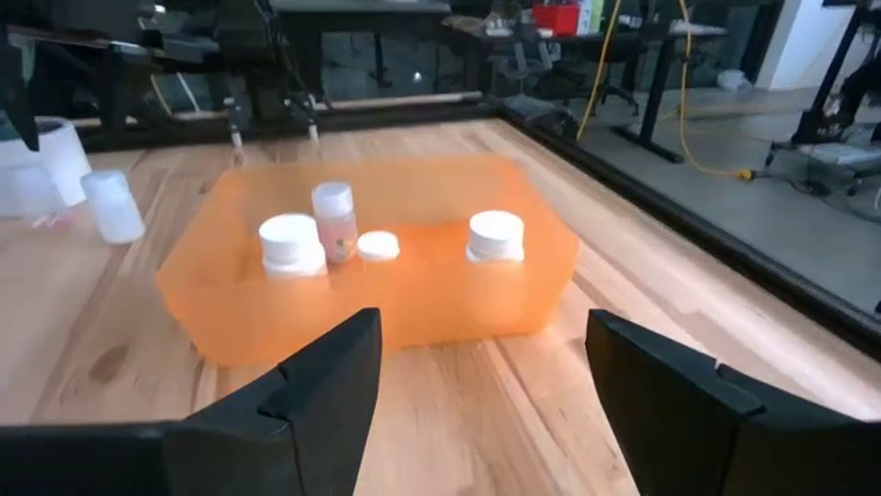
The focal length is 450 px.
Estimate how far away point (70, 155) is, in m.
0.455
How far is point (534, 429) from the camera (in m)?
0.246
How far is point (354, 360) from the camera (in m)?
0.083
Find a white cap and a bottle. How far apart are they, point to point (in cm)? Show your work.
White cap: pixel (377, 241), depth ≈ 28.5 cm
Bottle: pixel (332, 193), depth ≈ 34.9 cm
Difference in the image plane ≈ 6.0 cm
Depth difference = 34.9 − 28.5 = 6.4 cm
Straight-line distance = √(difference in the image plane² + depth difference²) = √(6.0² + 6.4²) = 8.8 cm
